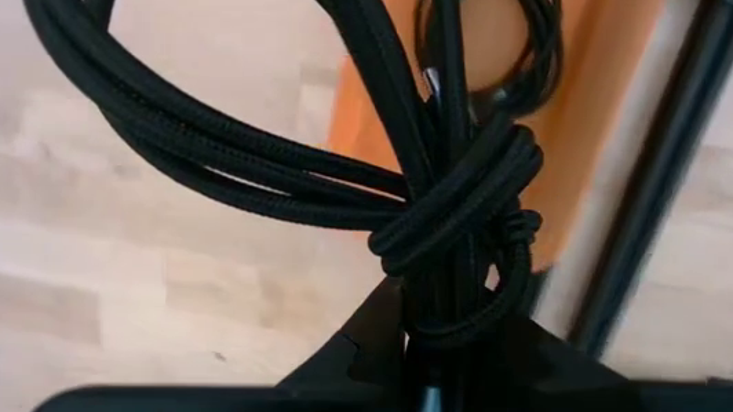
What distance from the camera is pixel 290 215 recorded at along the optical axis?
0.274ft

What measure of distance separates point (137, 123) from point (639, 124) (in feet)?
0.893

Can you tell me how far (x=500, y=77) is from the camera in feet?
0.823

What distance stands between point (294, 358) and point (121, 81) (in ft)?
0.949

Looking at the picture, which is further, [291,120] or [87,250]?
[87,250]

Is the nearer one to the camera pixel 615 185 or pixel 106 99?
pixel 106 99

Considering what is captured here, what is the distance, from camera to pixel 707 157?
0.852 ft

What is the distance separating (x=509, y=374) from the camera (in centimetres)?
6.1

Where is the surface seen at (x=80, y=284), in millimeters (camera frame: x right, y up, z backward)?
(-207, -57, -323)

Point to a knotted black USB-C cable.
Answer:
(458, 229)

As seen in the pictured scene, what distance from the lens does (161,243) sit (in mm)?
307

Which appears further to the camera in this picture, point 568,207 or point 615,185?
point 615,185

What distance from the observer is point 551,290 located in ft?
0.969

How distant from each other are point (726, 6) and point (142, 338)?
41.9cm

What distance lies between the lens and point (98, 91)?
3.03 inches

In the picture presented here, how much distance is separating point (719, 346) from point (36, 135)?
1.572 ft

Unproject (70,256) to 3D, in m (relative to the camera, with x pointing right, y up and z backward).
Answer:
(-0.208, -0.036, -0.315)

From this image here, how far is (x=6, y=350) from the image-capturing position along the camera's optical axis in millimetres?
347
